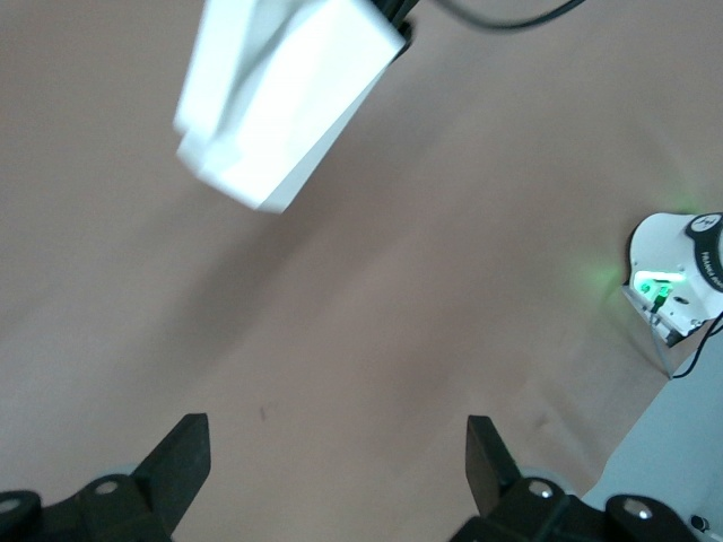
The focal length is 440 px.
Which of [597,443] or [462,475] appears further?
[597,443]

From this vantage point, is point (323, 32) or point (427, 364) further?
point (427, 364)

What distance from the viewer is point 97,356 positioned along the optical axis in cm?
55.0

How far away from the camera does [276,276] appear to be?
0.607 meters

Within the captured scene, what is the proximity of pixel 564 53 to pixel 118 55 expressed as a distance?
2.216 ft

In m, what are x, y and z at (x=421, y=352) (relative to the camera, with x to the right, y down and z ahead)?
(0.086, 0.116, 0.662)

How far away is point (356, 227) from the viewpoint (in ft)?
2.083

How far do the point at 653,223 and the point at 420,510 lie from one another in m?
0.615

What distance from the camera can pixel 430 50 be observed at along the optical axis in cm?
66.2

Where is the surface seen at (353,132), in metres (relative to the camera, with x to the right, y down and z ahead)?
(-0.017, -0.207, 0.632)

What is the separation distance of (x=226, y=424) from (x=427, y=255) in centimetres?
37.2

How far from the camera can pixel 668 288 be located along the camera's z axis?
0.710 metres

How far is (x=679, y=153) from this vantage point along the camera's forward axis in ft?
2.594

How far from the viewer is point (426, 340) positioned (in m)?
0.664

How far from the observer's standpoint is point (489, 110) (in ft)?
2.259

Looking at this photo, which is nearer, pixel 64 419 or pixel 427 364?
pixel 64 419

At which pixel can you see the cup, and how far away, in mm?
(284, 102), 253 mm

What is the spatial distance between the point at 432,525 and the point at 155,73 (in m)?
0.756
